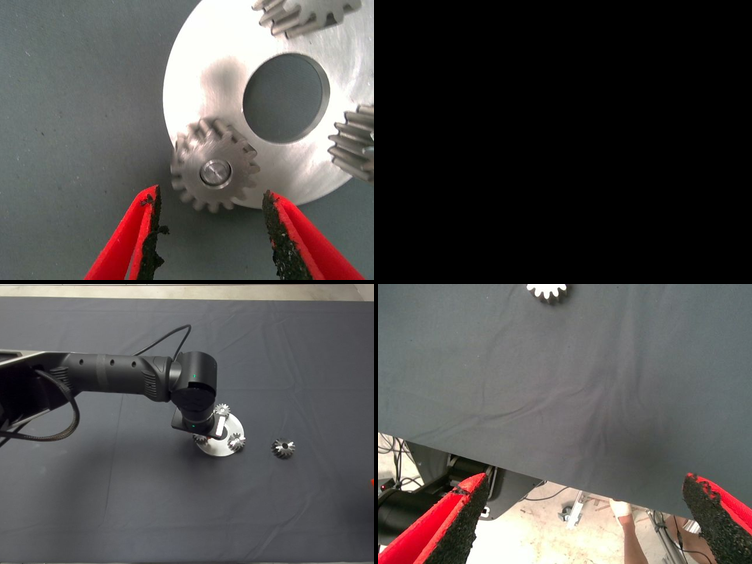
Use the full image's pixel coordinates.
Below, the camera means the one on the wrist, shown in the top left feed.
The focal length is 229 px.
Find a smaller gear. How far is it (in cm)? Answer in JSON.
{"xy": [215, 172], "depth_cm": 10.4}
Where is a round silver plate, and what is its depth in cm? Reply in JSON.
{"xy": [193, 88], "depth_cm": 12.7}
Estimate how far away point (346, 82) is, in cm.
13.2
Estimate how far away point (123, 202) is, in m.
0.150
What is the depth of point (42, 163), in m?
0.139
